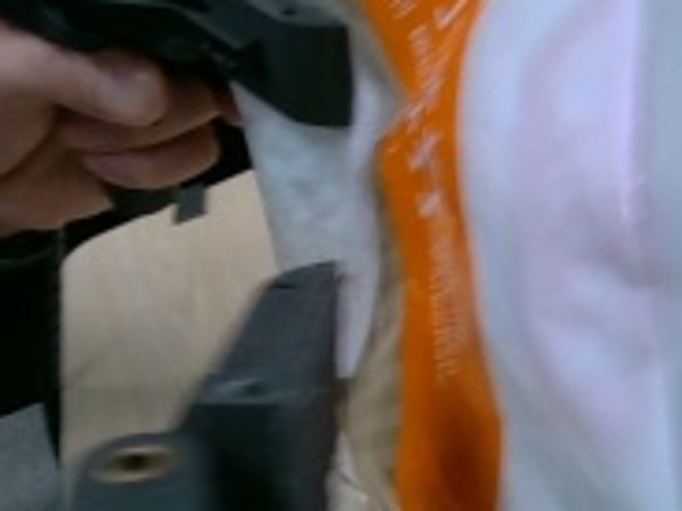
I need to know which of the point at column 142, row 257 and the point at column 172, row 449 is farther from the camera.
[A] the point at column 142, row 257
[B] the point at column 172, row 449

A

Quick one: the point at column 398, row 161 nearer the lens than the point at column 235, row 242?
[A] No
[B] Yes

B

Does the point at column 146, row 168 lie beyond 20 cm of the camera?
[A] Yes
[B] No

A

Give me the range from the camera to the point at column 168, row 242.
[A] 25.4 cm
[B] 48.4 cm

B

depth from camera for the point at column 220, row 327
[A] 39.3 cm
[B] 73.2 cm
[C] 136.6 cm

A

